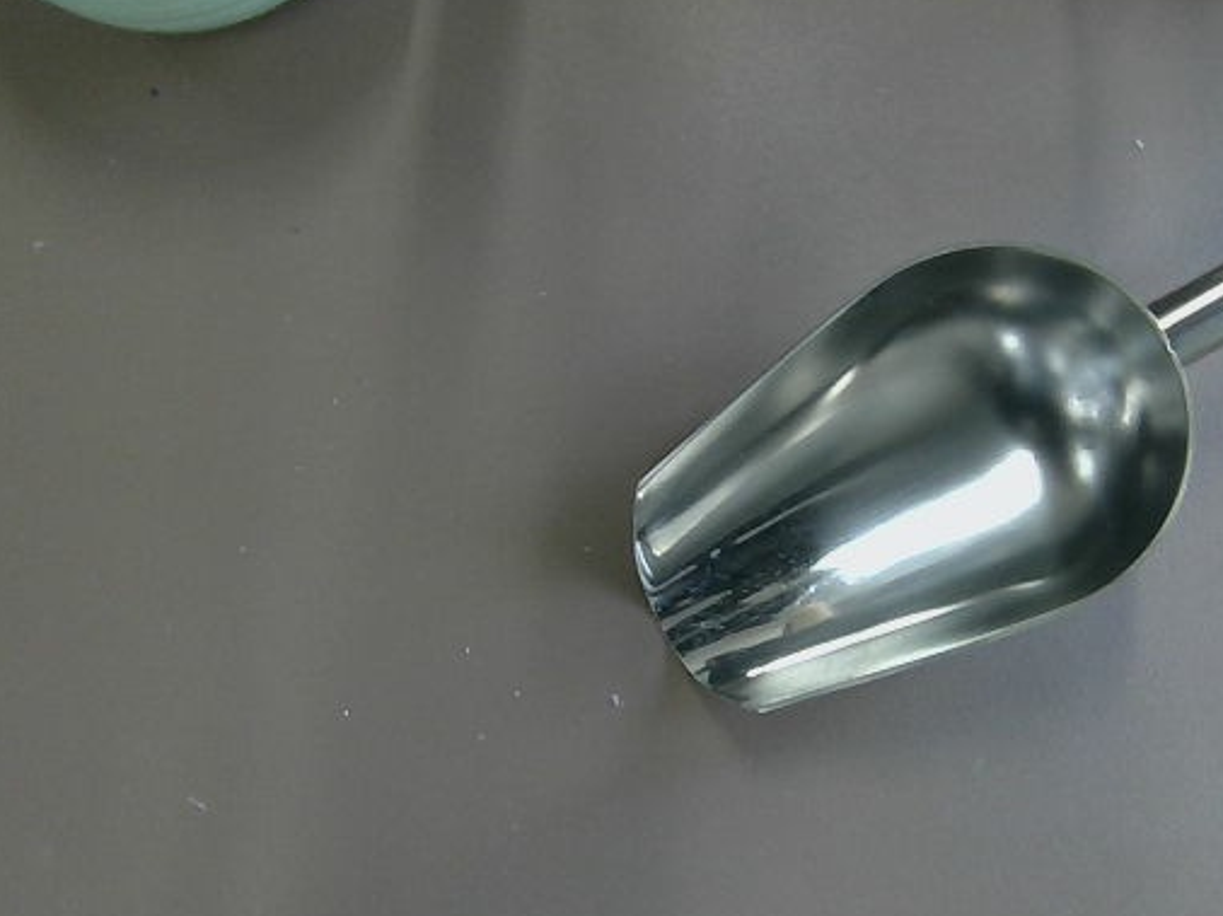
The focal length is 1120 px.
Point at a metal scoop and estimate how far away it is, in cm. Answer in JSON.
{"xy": [958, 460], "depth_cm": 29.1}
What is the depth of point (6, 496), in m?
0.324
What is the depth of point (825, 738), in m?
0.308
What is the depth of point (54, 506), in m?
0.323
